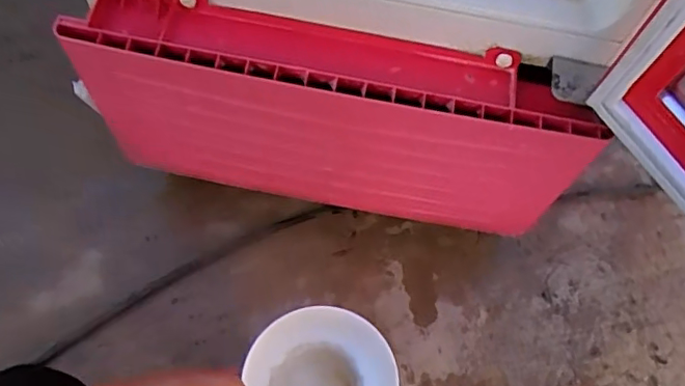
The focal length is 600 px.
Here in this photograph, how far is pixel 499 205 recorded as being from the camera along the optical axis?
688mm

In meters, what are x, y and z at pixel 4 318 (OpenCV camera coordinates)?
(-0.414, 0.154, 0.739)

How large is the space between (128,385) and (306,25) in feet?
1.195

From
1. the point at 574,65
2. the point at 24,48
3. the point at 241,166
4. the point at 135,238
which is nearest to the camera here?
the point at 574,65

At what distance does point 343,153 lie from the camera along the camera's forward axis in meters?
0.651

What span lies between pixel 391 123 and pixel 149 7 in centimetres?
25.8

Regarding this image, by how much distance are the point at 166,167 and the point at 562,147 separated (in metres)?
0.483

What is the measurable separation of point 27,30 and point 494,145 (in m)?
0.779

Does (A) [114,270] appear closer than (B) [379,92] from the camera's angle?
No

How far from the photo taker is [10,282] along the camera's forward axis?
76.5 cm

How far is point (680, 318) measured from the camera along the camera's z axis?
815mm

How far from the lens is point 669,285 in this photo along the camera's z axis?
2.730 ft

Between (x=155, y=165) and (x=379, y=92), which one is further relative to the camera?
(x=155, y=165)

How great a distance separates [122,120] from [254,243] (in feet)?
0.759

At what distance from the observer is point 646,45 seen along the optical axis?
1.459ft

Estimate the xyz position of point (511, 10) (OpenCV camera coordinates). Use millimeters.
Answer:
(155, -167, 545)

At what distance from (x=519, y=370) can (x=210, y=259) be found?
0.434m

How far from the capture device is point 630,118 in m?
0.504

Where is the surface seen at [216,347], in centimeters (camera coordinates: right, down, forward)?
(-16.3, 20.0, 77.3)

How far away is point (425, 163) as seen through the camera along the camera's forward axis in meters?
0.643

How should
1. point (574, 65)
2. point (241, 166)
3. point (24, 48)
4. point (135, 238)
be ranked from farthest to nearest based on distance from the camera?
point (24, 48), point (135, 238), point (241, 166), point (574, 65)

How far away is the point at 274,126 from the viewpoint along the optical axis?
615 millimetres

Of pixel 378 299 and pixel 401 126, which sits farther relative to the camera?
pixel 378 299
